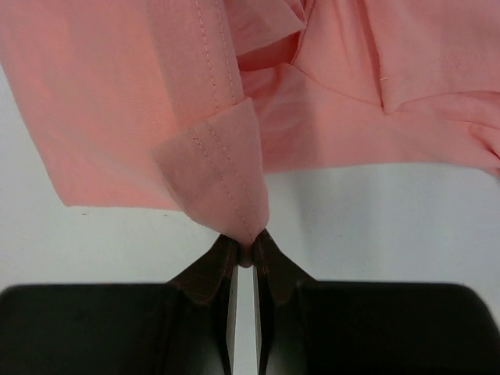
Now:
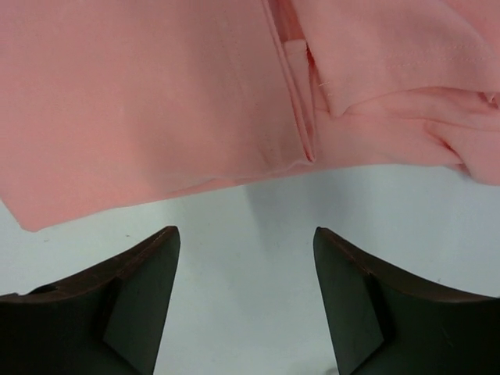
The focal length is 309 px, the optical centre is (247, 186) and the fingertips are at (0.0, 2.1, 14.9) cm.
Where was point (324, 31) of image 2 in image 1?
[392, 27]
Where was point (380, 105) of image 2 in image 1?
[431, 105]
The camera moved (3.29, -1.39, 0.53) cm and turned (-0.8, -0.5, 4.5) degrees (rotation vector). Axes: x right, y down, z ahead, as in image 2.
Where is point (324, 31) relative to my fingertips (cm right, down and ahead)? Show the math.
Match in image 1: (392, 27)
Lens distortion: small
Without the rotation = (392, 27) rotated by (0.8, 0.5, -4.5) degrees = (383, 10)
Parallax in x = 383 - 324 = 59 px
Pixels from centre = 383 - 247 = 136 px
Depth = (focal length * move right - pixels from centre * move ahead) / parallax = (309 * 3.29 - 136 * 0.53) / 59 = (1016.61 - 72.08) / 59 = 944.53 / 59 = 16.0 cm
Right of the camera = (x - centre x) * depth / focal length = (324 - 247) * 16.0 / 309 = 4.0 cm
Down from the camera = (y - centre y) * depth / focal length = (31 - 186) * 16.0 / 309 = -8.0 cm
From the fingertips = (right, down, depth) - fingertips = (4.0, -8.0, 16.0) - (0.0, 2.1, 14.9) = (4.0, -10.1, 1.1) cm
Is that point where the fingertips would close? no
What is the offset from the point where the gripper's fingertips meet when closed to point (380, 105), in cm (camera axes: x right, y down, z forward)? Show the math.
Match in image 1: (431, 105)
Lens distortion: small
Without the rotation = (431, 105) rotated by (0.8, 0.5, -4.5) degrees = (428, 85)
Parallax in x = 428 - 380 = 48 px
Pixels from centre = 428 - 247 = 181 px
Depth = (focal length * move right - pixels from centre * move ahead) / parallax = (309 * 3.29 - 181 * 0.53) / 48 = (1016.61 - 95.93) / 48 = 920.68 / 48 = 19.2 cm
Right of the camera = (x - centre x) * depth / focal length = (380 - 247) * 19.2 / 309 = 8.3 cm
Down from the camera = (y - centre y) * depth / focal length = (105 - 186) * 19.2 / 309 = -5.0 cm
From the fingertips = (right, down, depth) - fingertips = (8.3, -5.0, 19.2) - (0.0, 2.1, 14.9) = (8.3, -7.1, 4.3) cm
Is that point where the fingertips would close? no
